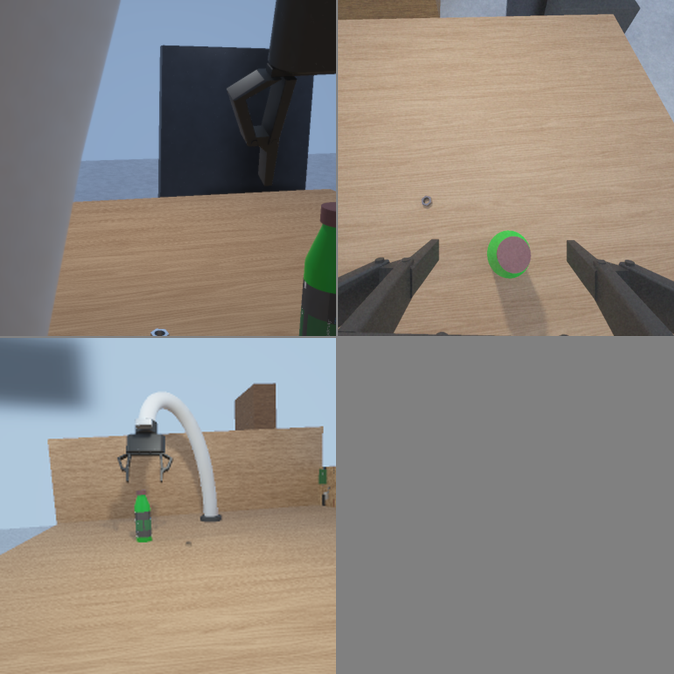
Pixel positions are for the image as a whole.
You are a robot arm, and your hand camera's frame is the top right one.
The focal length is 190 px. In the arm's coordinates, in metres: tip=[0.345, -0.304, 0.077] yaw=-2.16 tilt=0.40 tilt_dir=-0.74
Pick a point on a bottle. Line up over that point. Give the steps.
Bottle: at (508, 254)
Spot straight below the gripper: (500, 250)
Offset right in the image ≈ 0.007 m
Offset up in the image ≈ -0.004 m
Image right, in the arm's axes = (cos(yaw), sin(yaw)) = (cos(-2.16), sin(-2.16)) = (-0.556, -0.831)
Image up, in the arm's axes = (-sin(yaw), cos(yaw)) = (0.831, -0.556)
Move = offset right × image right + offset up × image up = 0.007 × (-0.556, -0.831) + (-0.004) × (0.831, -0.556) = (-0.007, -0.004) m
Target = tip + move = (0.345, -0.304) + (-0.007, -0.004) = (0.338, -0.308) m
Length of the move = √((-0.007)² + (-0.004)²) = 0.008 m
Already lined up (within 0.02 m)? 0.008 < 0.02, so yes
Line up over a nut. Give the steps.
Nut: at (424, 198)
Spot straight below the gripper: (500, 250)
Offset right in the image ≈ -0.127 m
Offset up in the image ≈ 0.081 m
Image right, in the arm's axes = (cos(yaw), sin(yaw)) = (cos(-2.16), sin(-2.16)) = (-0.556, -0.831)
Image up, in the arm's axes = (-sin(yaw), cos(yaw)) = (0.831, -0.556)
Move = offset right × image right + offset up × image up = -0.127 × (-0.556, -0.831) + 0.081 × (0.831, -0.556) = (0.138, 0.061) m
Target = tip + move = (0.345, -0.304) + (0.138, 0.061) = (0.483, -0.243) m
Length of the move = √(0.138² + 0.061²) = 0.151 m
Already lined up (within 0.02 m)? 0.151 ≥ 0.02, so no
